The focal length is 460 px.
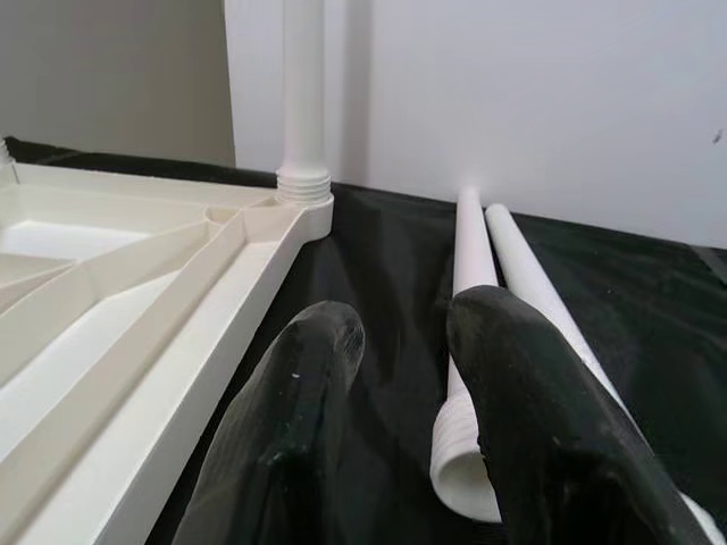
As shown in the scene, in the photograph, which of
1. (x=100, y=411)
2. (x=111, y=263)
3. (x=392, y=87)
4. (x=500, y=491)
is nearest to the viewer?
(x=500, y=491)

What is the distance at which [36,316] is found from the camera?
0.865 feet

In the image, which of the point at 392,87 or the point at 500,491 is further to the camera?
the point at 392,87

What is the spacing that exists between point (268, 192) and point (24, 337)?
234 millimetres

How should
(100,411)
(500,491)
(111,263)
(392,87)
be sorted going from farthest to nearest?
(392,87) > (111,263) > (100,411) > (500,491)

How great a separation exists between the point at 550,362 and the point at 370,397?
191 millimetres

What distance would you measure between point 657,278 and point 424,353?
0.949 ft

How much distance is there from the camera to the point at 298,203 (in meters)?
0.430

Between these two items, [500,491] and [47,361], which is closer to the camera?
[500,491]

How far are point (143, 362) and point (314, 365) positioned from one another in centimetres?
21.3

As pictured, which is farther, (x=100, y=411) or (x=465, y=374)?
(x=100, y=411)

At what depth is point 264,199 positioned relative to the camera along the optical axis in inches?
16.90

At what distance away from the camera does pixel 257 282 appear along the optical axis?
290 mm

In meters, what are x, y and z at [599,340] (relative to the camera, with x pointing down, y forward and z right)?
(0.053, 0.334, 0.173)

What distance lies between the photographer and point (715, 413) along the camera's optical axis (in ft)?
0.904

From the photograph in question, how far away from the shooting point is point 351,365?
0.282 ft

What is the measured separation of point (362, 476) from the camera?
7.94 inches

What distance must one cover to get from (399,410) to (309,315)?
17.2cm

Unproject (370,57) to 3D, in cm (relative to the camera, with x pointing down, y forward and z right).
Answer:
(-24.5, 53.2, 0.9)

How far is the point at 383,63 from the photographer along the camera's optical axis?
1.742 ft

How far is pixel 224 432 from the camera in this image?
6.4 centimetres

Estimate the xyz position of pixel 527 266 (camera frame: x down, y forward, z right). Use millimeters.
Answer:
(-1, 368, 132)

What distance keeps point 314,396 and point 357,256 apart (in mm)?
353
